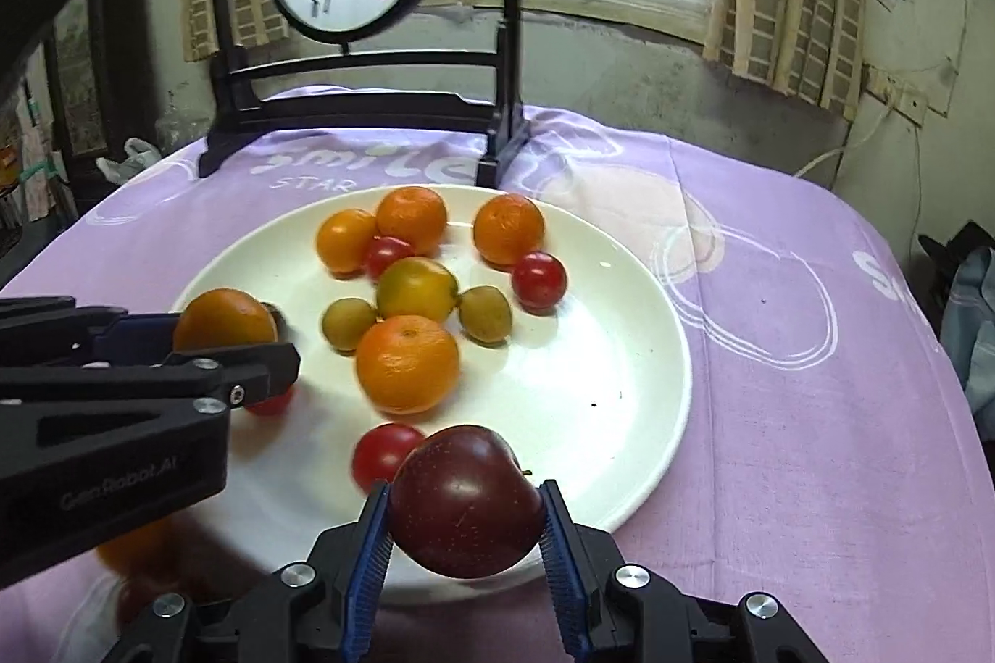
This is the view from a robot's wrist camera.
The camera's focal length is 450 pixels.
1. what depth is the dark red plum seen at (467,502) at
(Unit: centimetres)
9.6
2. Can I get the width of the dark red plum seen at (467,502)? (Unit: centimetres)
3.5
